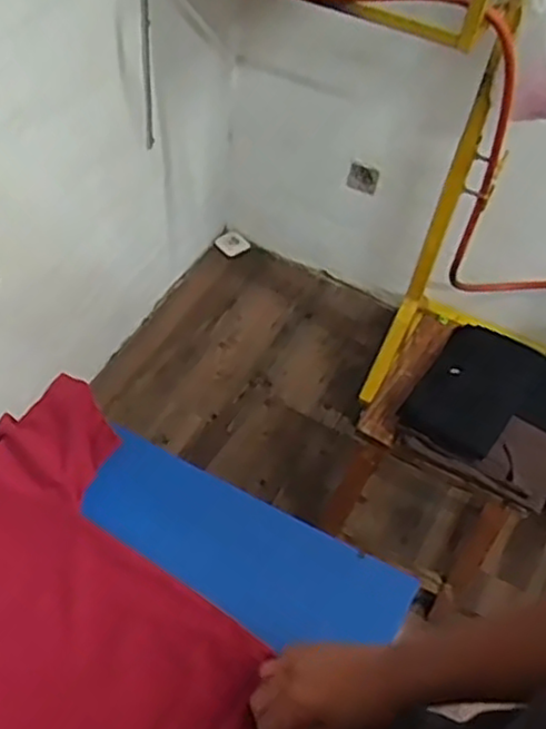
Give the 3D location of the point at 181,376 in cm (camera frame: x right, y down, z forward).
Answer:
(-22.6, 3.2, 184.7)

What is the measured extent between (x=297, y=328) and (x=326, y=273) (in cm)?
22.9

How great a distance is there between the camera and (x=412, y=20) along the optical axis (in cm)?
119.6

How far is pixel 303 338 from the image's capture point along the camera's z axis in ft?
6.770

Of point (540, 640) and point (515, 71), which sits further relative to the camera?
point (515, 71)

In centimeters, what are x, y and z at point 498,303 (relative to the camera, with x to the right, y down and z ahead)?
(55.0, -14.7, 192.5)

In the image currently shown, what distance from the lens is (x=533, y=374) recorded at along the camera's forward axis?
4.500 ft

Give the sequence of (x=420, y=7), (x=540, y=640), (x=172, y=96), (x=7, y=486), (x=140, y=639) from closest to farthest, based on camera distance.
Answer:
(x=540, y=640) < (x=140, y=639) < (x=7, y=486) < (x=420, y=7) < (x=172, y=96)

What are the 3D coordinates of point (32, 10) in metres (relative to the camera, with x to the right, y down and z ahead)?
(-0.392, -0.573, 1.237)

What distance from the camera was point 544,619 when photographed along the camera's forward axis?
55.8cm

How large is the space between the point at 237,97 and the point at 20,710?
152.4 cm

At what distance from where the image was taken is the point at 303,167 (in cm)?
196.5

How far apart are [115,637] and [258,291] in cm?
148.2

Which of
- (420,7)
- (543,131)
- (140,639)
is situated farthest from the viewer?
(543,131)

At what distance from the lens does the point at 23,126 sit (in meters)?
1.295

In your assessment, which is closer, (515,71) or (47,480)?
(47,480)

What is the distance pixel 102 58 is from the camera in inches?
55.53

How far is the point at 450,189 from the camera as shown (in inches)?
62.56

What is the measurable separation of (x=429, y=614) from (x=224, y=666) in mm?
1037

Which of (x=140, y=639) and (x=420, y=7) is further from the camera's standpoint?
(x=420, y=7)

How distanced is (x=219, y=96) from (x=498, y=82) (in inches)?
29.19

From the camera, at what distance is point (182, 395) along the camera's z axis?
1844mm

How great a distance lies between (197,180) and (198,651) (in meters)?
1.532
